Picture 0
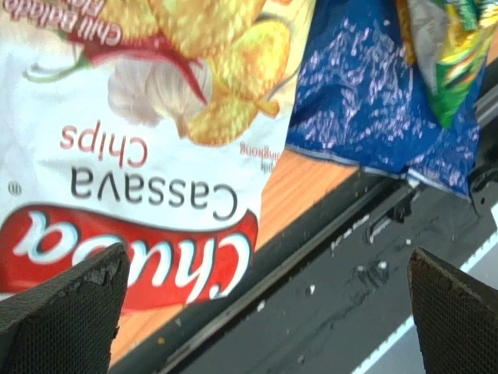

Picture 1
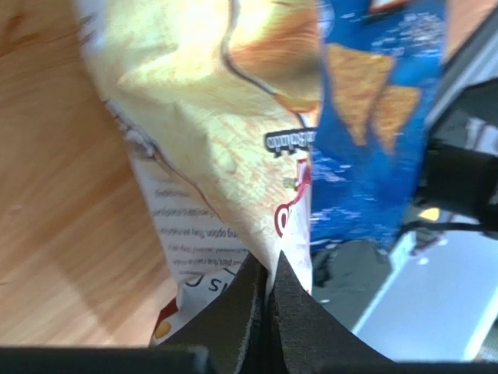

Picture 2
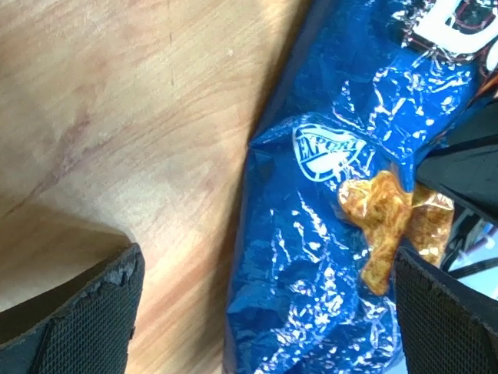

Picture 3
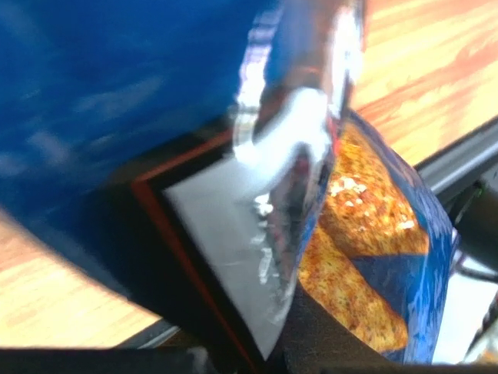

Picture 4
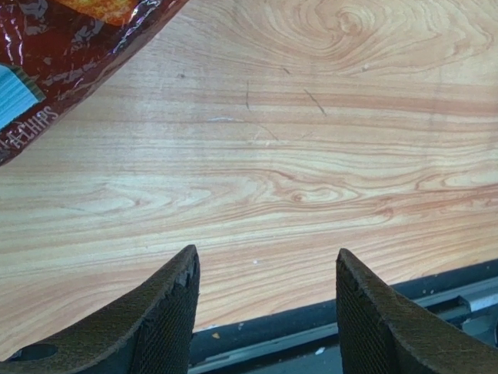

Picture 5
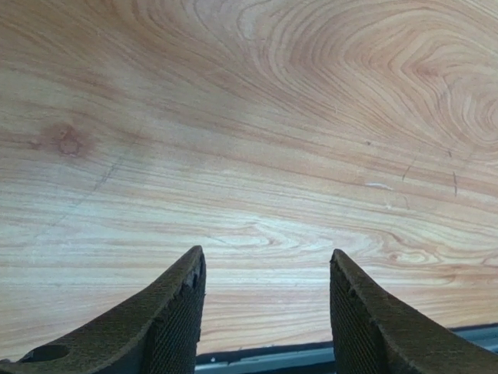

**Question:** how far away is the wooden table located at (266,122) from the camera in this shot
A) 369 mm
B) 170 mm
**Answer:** B

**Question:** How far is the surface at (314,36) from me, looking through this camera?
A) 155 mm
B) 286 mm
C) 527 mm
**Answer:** A

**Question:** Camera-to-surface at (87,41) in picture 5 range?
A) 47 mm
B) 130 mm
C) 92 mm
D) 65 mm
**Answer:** B

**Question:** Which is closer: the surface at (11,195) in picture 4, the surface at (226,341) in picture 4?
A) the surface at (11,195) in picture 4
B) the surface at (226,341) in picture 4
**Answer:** A

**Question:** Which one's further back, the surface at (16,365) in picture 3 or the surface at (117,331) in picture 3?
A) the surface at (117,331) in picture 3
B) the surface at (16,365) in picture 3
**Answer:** A

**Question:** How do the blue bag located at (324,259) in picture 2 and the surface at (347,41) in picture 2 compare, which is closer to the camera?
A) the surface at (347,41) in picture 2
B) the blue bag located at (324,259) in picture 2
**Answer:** A

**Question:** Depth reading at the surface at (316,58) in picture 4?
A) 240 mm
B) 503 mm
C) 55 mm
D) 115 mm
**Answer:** A

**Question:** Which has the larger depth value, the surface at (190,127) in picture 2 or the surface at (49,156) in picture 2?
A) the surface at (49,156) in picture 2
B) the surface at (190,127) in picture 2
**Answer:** B

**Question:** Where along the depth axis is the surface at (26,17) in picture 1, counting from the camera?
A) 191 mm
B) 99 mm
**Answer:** A

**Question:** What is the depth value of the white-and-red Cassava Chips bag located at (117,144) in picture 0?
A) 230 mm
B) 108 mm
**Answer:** A

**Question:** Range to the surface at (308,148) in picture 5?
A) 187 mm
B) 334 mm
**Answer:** A

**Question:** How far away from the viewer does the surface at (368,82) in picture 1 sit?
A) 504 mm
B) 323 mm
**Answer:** B

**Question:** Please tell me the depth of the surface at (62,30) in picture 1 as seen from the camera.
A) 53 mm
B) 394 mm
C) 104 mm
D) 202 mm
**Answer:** D

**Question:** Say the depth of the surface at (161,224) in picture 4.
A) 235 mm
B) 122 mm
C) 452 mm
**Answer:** A

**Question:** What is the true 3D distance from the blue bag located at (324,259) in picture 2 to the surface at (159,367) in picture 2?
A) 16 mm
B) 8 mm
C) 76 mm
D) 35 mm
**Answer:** C

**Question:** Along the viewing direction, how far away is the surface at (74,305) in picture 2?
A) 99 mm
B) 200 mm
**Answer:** A

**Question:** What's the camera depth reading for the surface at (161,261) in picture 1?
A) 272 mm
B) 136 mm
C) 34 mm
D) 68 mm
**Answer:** A

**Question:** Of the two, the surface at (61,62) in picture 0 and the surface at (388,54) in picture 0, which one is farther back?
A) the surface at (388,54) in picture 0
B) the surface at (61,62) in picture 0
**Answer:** A

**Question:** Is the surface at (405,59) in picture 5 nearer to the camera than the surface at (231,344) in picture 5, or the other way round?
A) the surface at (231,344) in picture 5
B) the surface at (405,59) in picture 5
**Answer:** B

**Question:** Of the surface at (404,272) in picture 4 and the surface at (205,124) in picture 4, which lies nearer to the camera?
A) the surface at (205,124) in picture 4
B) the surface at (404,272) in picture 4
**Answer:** A

